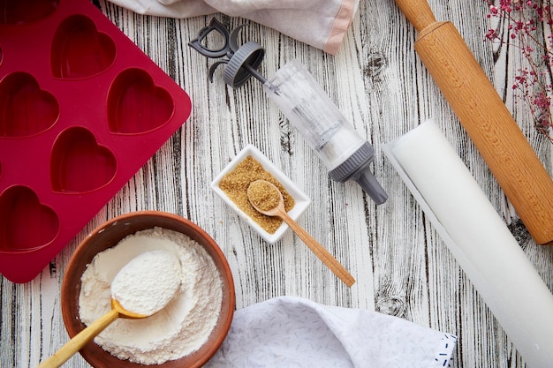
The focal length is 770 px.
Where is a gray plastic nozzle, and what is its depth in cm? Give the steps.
Pixel: (360, 173)
Opposite edges: (349, 157), (383, 202)
Apparent size = sqrt((383 - 349)^2 + (202 - 157)^2) = 56 px
True size: about 5.6 cm
Depth = focal length * true size / apparent size = 770 * 5.6 / 56 = 77.0 cm
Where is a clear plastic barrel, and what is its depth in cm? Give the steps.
Pixel: (313, 114)
Opposite edges: (278, 70), (348, 156)
Apparent size = sqrt((348 - 278)^2 + (156 - 70)^2) = 111 px
True size: about 11.3 cm
Depth = focal length * true size / apparent size = 770 * 11.3 / 111 = 78.4 cm
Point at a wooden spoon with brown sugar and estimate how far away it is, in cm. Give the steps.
Pixel: (276, 207)
Opposite edges: (251, 183), (352, 284)
Apparent size = sqrt((352 - 251)^2 + (284 - 183)^2) = 143 px
True size: about 14.3 cm
Depth = focal length * true size / apparent size = 770 * 14.3 / 143 = 77.0 cm
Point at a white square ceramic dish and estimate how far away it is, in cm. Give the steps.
Pixel: (279, 176)
Opposite edges: (231, 161), (295, 220)
Apparent size = sqrt((295 - 231)^2 + (220 - 161)^2) = 87 px
True size: about 8.8 cm
Depth = focal length * true size / apparent size = 770 * 8.8 / 87 = 77.9 cm
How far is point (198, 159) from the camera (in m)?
0.807
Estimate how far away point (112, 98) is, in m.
0.792
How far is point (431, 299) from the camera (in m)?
0.805
